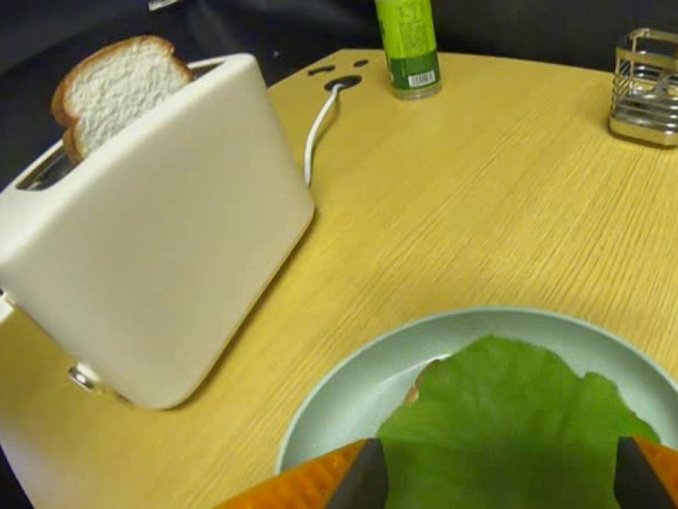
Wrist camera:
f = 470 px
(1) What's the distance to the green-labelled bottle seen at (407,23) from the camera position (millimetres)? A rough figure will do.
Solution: 455
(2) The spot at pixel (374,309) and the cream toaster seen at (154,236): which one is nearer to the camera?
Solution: cream toaster seen at (154,236)
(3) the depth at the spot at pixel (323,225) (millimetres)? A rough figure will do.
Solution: 378
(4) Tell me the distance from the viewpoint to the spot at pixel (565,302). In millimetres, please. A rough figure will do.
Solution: 257
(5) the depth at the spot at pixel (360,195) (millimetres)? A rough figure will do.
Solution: 397
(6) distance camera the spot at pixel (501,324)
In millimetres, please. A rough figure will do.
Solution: 224
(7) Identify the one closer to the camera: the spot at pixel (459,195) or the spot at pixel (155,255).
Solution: spot at pixel (155,255)
